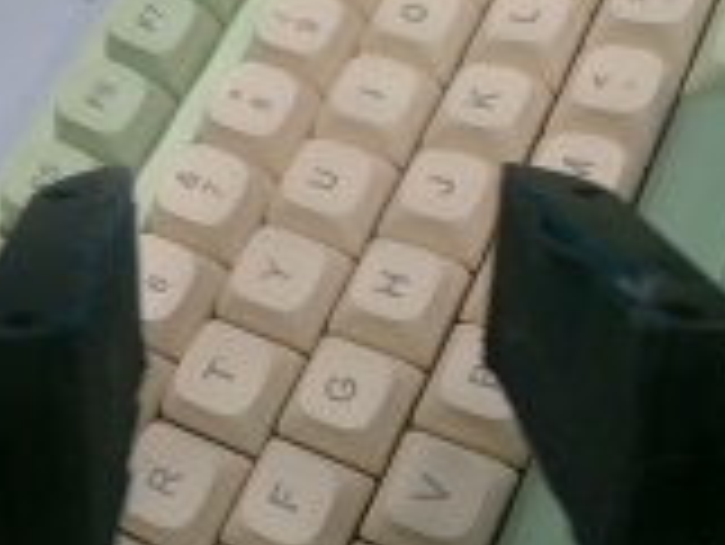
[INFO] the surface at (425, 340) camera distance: 15.3 centimetres.
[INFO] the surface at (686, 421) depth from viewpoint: 8.4 centimetres.
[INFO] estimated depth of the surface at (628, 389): 8.4 centimetres.
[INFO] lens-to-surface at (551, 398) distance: 9.8 centimetres.
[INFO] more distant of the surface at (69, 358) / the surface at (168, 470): The surface at (168, 470).
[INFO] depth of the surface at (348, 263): 16.3 centimetres.
